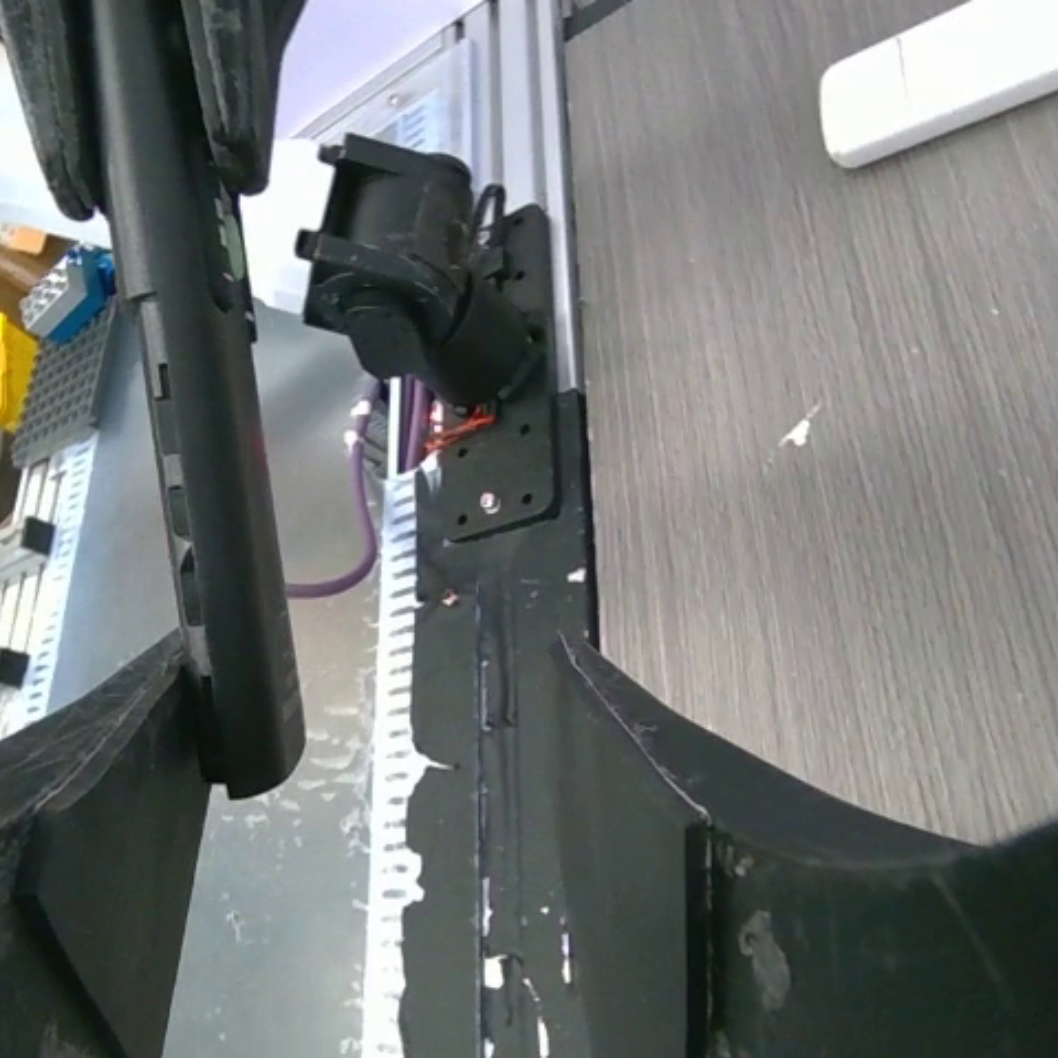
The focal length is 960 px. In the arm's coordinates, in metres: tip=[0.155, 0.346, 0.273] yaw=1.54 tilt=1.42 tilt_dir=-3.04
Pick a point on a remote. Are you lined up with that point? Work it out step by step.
Remote: at (1001, 54)
Where the gripper would land if lowered vertically: (380, 639)
Gap right in the image ≈ 0.125 m
Gap up in the image ≈ 0.297 m
Image right, in the arm's axes = (cos(yaw), sin(yaw)) = (cos(1.54), sin(1.54)) = (0.031, 1.000)
Image up, in the arm's axes = (-sin(yaw), cos(yaw)) = (-1.000, 0.031)
Move = gap right * image right + gap up * image up = 0.125 * (0.031, 1.000) + 0.297 * (-1.000, 0.031) = (-0.293, 0.134) m
New position = tip + move = (0.155, 0.346) + (-0.293, 0.134) = (-0.138, 0.480) m
Distance to move = sqrt((-0.293)^2 + 0.134^2) = 0.322 m
Lined up (within 0.02 m)? 0.322 >= 0.02, so no
